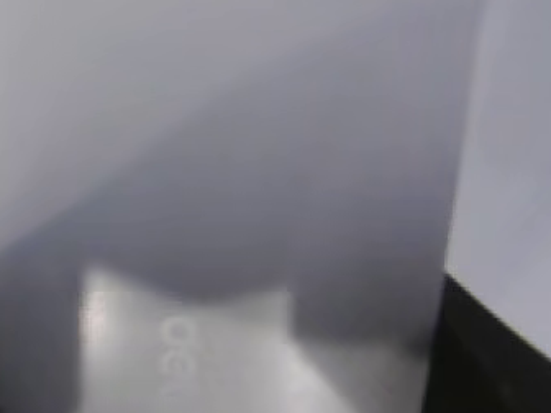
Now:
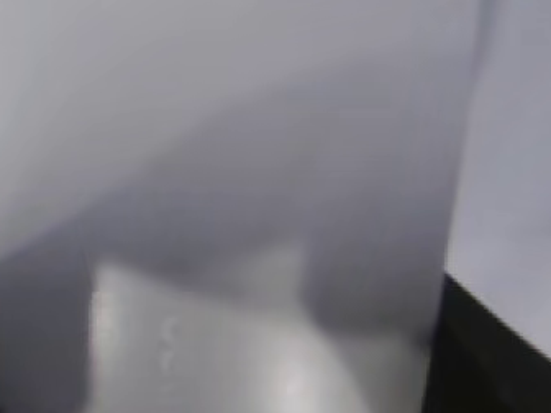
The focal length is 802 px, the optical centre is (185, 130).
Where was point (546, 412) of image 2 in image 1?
on the gripper
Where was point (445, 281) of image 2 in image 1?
on the gripper
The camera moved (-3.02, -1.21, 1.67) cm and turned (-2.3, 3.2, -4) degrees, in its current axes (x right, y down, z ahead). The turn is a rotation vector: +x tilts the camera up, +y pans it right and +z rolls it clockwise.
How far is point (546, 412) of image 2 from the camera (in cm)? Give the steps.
Match in image 1: it moves with the camera, so can't triangulate
Depth ≈ 7.7 cm
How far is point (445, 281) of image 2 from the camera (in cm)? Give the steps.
Match in image 1: it moves with the camera, so can't triangulate
Depth ≈ 10.5 cm
